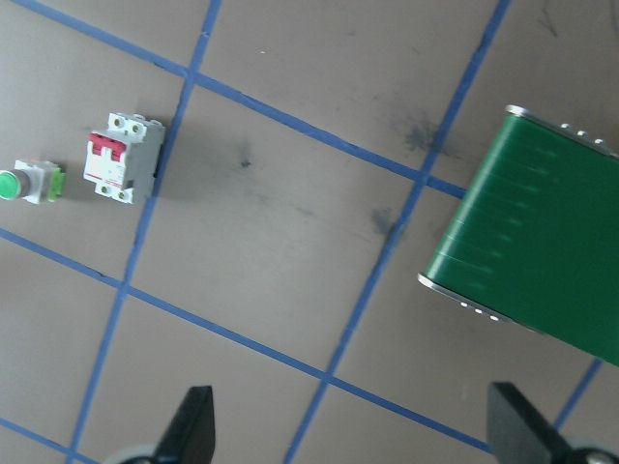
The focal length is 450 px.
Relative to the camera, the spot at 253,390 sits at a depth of 0.503 m.
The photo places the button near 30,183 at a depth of 0.431 m.
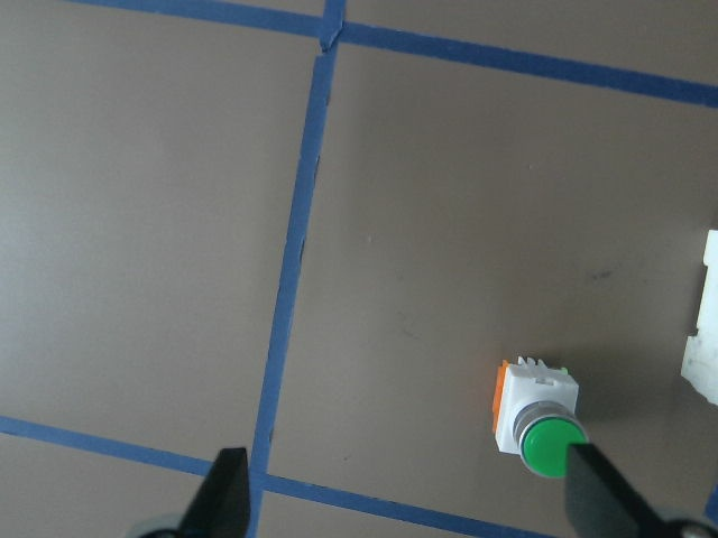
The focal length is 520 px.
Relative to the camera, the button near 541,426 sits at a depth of 0.205 m.
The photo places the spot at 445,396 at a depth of 0.270 m.
